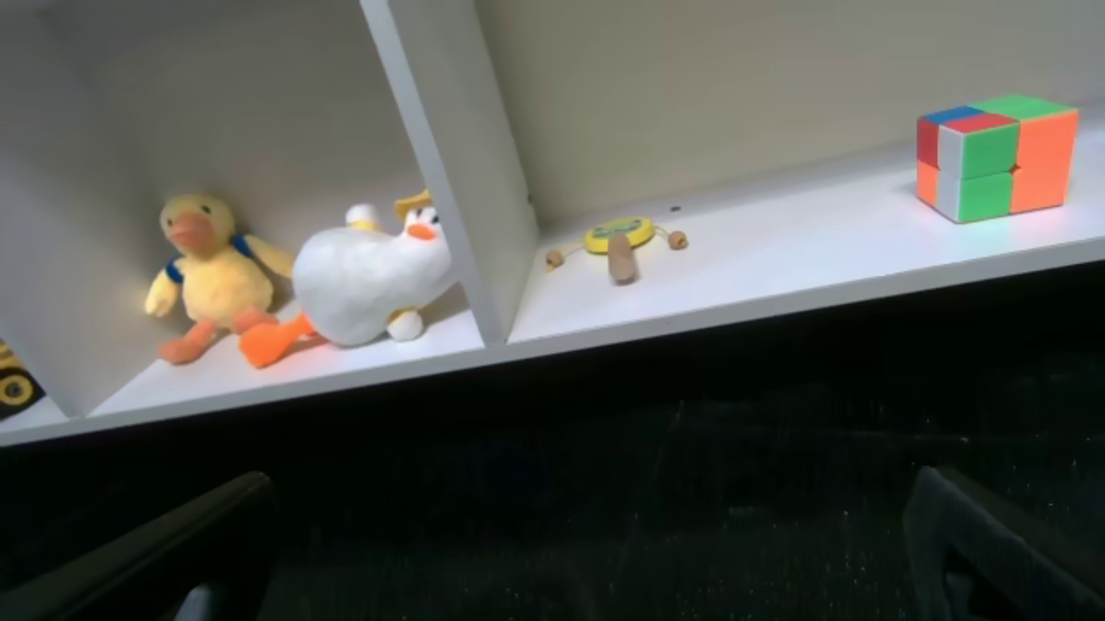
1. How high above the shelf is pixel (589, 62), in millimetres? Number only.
116
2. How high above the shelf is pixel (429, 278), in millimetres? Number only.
36
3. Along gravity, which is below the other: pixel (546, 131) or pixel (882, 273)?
pixel (882, 273)
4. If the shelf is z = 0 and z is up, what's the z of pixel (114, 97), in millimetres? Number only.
190
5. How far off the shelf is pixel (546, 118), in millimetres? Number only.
85
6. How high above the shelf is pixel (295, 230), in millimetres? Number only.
53
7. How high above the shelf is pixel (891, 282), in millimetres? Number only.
0
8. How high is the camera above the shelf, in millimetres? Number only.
156
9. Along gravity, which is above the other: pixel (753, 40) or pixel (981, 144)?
pixel (753, 40)
